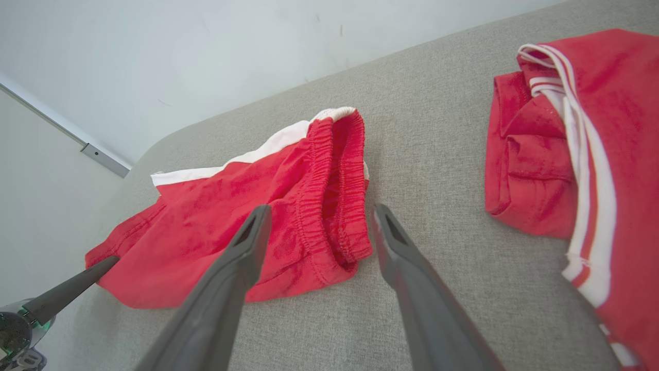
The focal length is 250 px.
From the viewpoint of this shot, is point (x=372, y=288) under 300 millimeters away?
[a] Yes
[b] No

[a] Yes

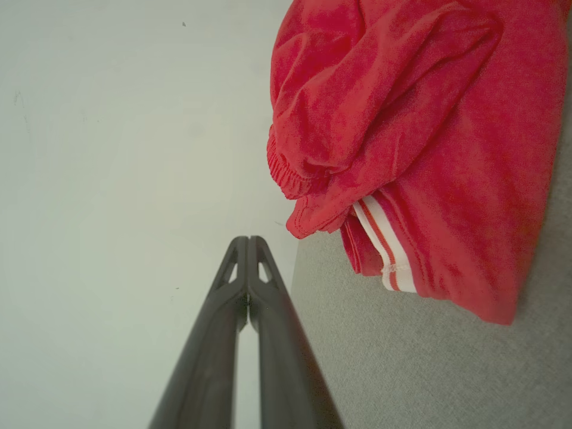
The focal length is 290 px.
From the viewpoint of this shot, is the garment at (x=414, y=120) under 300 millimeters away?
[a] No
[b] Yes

[b] Yes

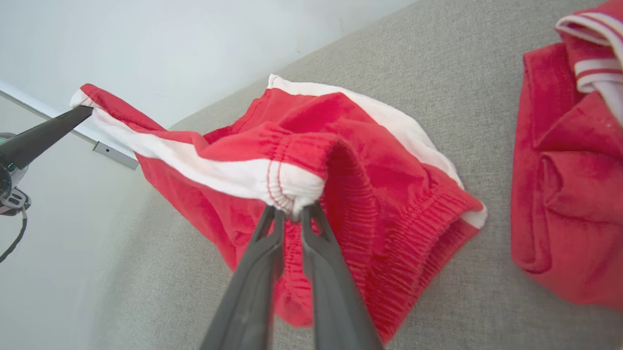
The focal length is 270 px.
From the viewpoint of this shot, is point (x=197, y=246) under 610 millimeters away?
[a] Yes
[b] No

[a] Yes

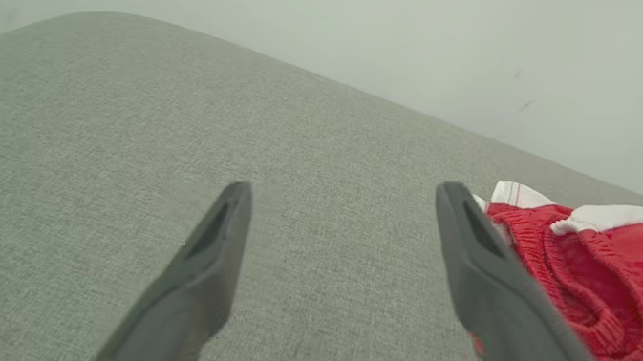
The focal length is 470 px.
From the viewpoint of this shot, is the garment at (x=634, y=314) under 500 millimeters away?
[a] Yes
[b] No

[a] Yes

